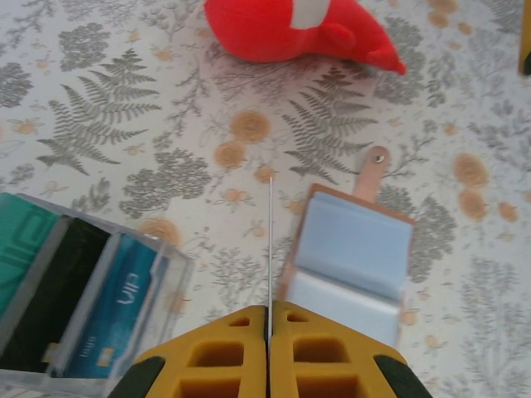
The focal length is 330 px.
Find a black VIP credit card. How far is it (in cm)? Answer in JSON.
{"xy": [28, 352], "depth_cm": 18.5}
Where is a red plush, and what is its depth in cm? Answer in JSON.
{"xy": [260, 31], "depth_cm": 29.8}
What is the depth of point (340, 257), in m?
0.276
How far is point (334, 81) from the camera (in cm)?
37.4
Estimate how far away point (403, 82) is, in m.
0.388
